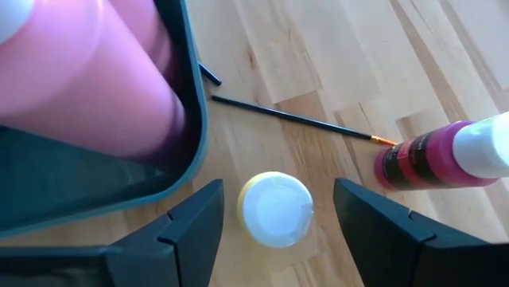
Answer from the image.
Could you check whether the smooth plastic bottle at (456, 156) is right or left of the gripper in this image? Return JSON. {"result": "right"}
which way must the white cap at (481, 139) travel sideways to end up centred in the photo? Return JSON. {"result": "left"}
